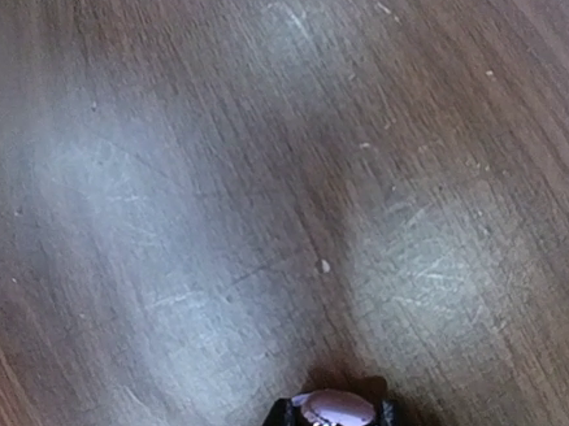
* **camera-to-spot at pixel (52, 47) distance:** 12.5 cm
* **the spot at pixel (482, 286) depth:** 10.0 cm
* **line length the spot at pixel (281, 70) to the spot at pixel (8, 356):** 12.4 cm
* **the spot at pixel (302, 78) depth:** 11.0 cm
* **the spot at pixel (281, 70) z-depth:** 11.1 cm
* **the spot at pixel (225, 230) range from camera:** 11.1 cm
* **farther from lens, the spot at pixel (8, 356) or the spot at pixel (480, 308):** the spot at pixel (8, 356)
